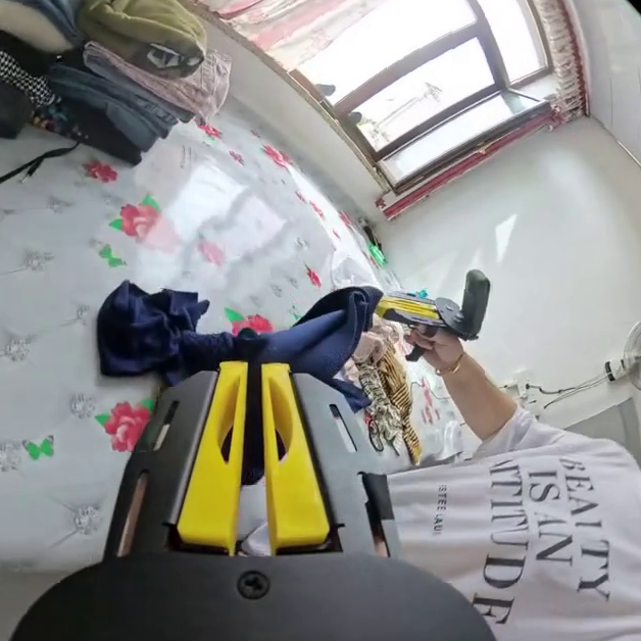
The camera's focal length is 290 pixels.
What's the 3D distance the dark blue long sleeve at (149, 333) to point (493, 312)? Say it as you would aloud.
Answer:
Two hundred thirty-seven centimetres
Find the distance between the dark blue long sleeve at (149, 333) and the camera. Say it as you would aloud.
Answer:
Thirty-seven centimetres
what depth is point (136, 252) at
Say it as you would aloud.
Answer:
Forty-six centimetres
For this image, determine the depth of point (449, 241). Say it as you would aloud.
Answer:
Two hundred forty-one centimetres
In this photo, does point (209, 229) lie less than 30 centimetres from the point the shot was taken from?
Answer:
No
